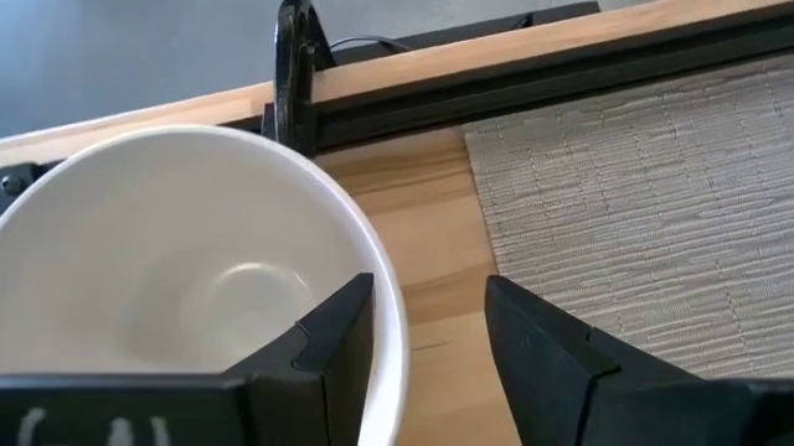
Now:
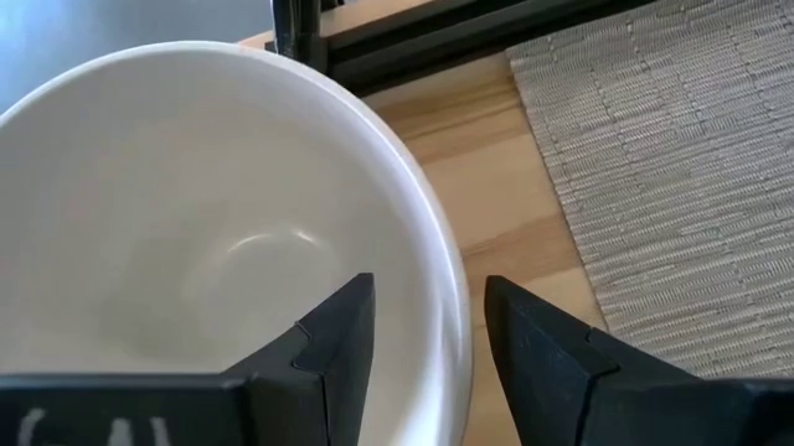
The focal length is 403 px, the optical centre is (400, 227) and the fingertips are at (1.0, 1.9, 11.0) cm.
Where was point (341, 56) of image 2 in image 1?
[330, 118]
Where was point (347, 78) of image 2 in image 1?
[334, 137]
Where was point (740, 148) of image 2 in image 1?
[631, 222]
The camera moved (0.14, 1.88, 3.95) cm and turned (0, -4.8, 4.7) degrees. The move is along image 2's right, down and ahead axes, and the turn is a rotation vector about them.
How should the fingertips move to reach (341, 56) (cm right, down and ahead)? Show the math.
In image 1: (330, 118)
Lens distortion: small
With the camera's turn undone = (330, 118) rotated by (0, 4.8, -4.7) degrees = (356, 124)
Shift in y = 124 - 56 = 68 px
Pixels from centre = 124 - 227 = -103 px
Depth = (focal length * move down - pixels from centre * move ahead) / shift = (403 * 1.88 - (-103) * 3.95) / 68 = (757.64 - (-406.85)) / 68 = 1164.49 / 68 = 17.1 cm
Right of the camera = (x - centre x) * depth / focal length = (341 - 400) * 17.1 / 403 = -2.5 cm
Down from the camera = (y - centre y) * depth / focal length = (56 - 227) * 17.1 / 403 = -7.3 cm
From the fingertips = (right, down, depth) - fingertips = (-2.5, -7.3, 17.1) - (1.0, 1.9, 11.0) = (-3.5, -9.2, 6.1) cm
Between the fingers? no
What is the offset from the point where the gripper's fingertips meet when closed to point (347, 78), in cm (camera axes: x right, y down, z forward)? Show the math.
In image 1: (334, 137)
Lens distortion: small
With the camera's turn undone = (334, 137) rotated by (0, 4.8, -4.7) degrees = (361, 142)
Shift in y = 142 - 78 = 64 px
Pixels from centre = 142 - 227 = -85 px
Depth = (focal length * move down - pixels from centre * move ahead) / shift = (403 * 1.88 - (-85) * 3.95) / 64 = (757.64 - (-335.75)) / 64 = 1093.39 / 64 = 17.1 cm
Right of the camera = (x - centre x) * depth / focal length = (347 - 400) * 17.1 / 403 = -2.2 cm
Down from the camera = (y - centre y) * depth / focal length = (78 - 227) * 17.1 / 403 = -6.3 cm
From the fingertips = (right, down, depth) - fingertips = (-2.2, -6.3, 17.1) - (1.0, 1.9, 11.0) = (-3.2, -8.2, 6.1) cm
Between the fingers? no
